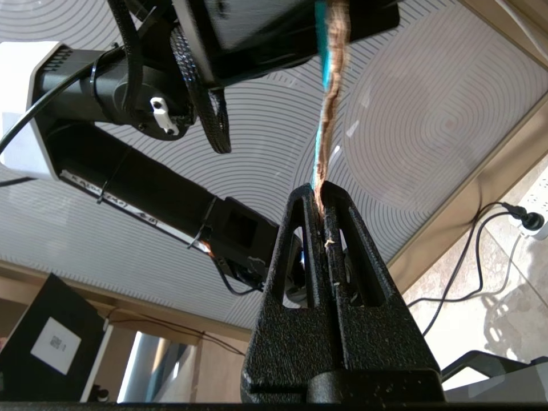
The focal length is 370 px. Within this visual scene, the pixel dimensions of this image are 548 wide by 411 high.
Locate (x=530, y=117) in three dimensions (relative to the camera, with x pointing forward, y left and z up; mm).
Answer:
(848, -601, 207)

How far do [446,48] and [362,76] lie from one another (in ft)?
0.58

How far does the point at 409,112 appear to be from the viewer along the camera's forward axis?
2.757 ft

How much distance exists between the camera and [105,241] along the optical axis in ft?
3.26

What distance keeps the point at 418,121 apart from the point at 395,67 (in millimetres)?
149

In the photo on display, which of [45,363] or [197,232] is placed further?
[45,363]

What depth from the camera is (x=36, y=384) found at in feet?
2.46

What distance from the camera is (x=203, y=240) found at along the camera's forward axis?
17.85 inches

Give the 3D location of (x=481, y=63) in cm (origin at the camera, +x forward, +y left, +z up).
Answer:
(77.7, -44.4, 30.5)

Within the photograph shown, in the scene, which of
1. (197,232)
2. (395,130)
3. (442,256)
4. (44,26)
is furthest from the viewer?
(442,256)

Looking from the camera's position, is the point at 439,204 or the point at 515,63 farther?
the point at 439,204

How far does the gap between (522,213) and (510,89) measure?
283mm

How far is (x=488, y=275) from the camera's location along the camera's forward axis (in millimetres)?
913

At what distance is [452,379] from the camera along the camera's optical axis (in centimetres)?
61.6

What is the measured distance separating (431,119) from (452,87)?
0.261ft

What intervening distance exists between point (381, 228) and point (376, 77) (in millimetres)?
429

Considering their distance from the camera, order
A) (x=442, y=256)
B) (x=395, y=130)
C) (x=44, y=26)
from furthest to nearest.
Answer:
(x=442, y=256) → (x=395, y=130) → (x=44, y=26)

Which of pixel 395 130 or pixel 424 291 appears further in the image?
pixel 424 291

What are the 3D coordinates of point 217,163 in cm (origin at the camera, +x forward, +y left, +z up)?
(89.0, 13.5, 10.0)

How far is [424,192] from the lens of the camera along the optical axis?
975mm

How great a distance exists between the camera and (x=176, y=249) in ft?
3.31

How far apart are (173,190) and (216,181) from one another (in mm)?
465

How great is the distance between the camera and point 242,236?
466 millimetres
